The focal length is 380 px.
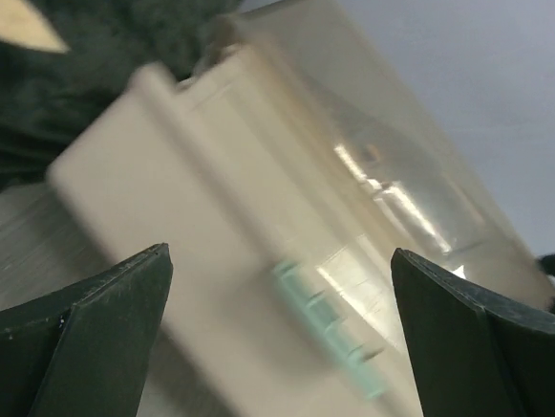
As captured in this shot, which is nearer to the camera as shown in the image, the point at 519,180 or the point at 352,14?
the point at 352,14

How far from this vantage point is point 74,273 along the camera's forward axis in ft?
1.23

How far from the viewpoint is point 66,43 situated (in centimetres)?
29.9

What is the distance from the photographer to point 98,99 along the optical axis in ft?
1.15

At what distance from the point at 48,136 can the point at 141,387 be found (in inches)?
12.20

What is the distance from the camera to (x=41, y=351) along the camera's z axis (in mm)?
71

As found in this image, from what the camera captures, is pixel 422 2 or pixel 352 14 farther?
pixel 352 14

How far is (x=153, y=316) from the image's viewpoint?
0.425 feet

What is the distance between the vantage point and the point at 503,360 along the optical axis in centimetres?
7.3

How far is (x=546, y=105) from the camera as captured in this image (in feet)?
1.63

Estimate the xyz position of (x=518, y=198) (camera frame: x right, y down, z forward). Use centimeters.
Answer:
(39.5, -1.7, 59.8)

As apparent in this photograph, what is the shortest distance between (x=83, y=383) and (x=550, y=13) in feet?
1.90

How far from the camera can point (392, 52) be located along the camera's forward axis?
1.776 ft

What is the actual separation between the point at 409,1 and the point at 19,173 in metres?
0.51

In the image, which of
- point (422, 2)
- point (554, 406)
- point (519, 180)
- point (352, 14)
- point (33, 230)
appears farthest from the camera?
point (519, 180)

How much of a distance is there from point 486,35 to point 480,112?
0.356 ft

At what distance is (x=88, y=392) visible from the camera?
8.8cm

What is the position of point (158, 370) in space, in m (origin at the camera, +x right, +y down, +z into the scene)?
(-0.121, 0.164, 0.378)

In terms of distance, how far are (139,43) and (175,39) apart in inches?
1.55

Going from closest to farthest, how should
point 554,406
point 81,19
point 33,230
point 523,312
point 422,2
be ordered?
point 554,406 → point 523,312 → point 81,19 → point 33,230 → point 422,2

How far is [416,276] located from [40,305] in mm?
106

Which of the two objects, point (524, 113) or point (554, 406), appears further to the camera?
point (524, 113)

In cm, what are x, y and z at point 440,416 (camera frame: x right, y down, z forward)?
(4.6, 5.8, 10.2)
